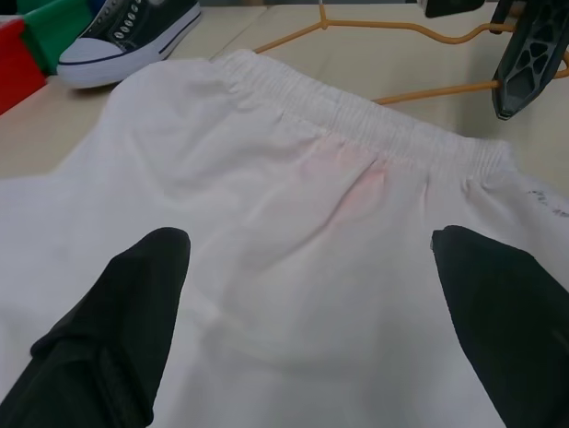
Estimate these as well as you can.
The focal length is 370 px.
Question: what is distance of the spot at (320, 186) to the camera
Use inches. Format: JSON
Answer: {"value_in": 9.3}

Question: what is distance of the spot at (378, 177) to the camera
Use inches. Format: JSON
Answer: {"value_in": 9.1}

Question: what is distance of the spot at (221, 131) to the camera
Use inches. Format: JSON
Answer: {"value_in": 10.7}

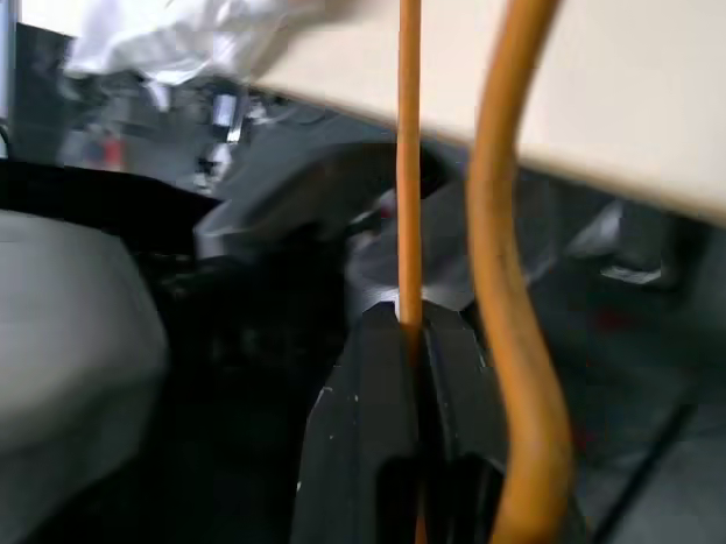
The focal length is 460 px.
Question: what is distance of the spot at (363, 417) to the camera
Use inches. Format: JSON
Answer: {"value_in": 2.4}

Question: what is distance of the spot at (386, 329) to the camera
Use inches. Format: JSON
Answer: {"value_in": 3.1}

Question: what is distance of the spot at (444, 414) to the camera
Use inches. Format: JSON
Answer: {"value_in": 2.4}

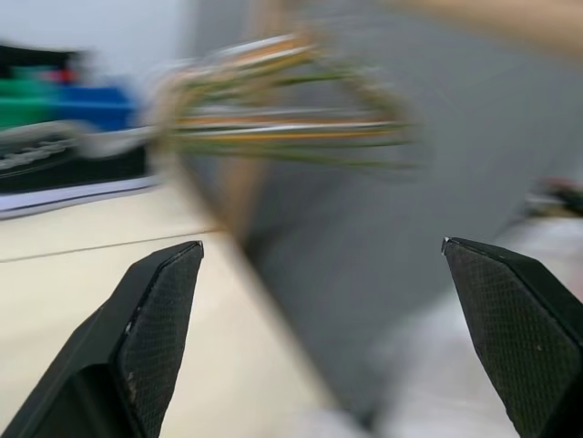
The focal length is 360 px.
Question: what is distance of the spot at (538, 362) to the camera
Use inches. Format: JSON
Answer: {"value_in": 2.6}

Question: what is distance of the spot at (170, 353) to the camera
Use inches. Format: JSON
Answer: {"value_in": 3.1}

Question: what is distance of the spot at (127, 288) to the camera
Use inches. Format: JSON
Answer: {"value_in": 2.8}

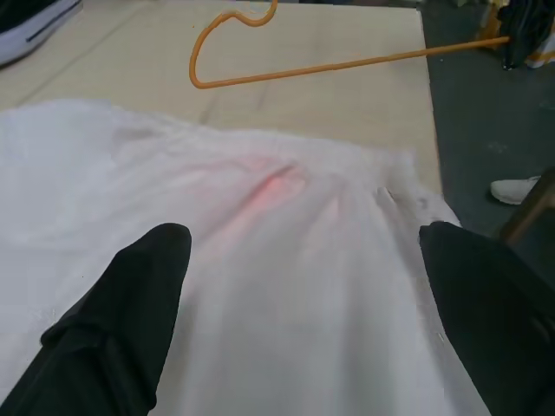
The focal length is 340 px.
Question: what is distance of the spot at (525, 310) to the camera
Use inches. Format: JSON
Answer: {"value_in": 2.4}

Question: what is distance of the spot at (135, 187) to the camera
Use inches. Format: JSON
Answer: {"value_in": 8.2}

Question: what is distance of the spot at (109, 30) to the camera
Use inches. Format: JSON
Answer: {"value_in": 17.5}

